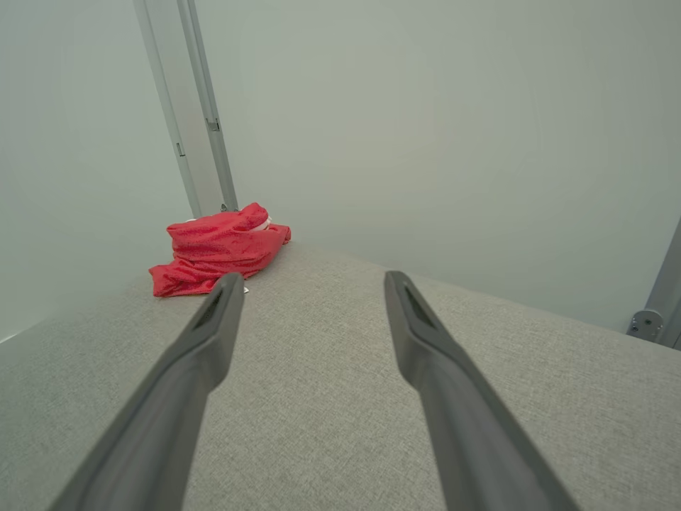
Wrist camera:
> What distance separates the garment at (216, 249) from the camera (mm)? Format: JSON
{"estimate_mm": 405}
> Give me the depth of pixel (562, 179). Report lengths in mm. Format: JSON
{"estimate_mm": 539}
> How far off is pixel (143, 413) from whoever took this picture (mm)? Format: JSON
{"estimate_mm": 60}
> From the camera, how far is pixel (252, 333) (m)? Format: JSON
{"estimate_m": 0.33}
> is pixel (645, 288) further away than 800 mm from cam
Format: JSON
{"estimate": false}
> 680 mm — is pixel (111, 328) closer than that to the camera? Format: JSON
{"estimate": true}
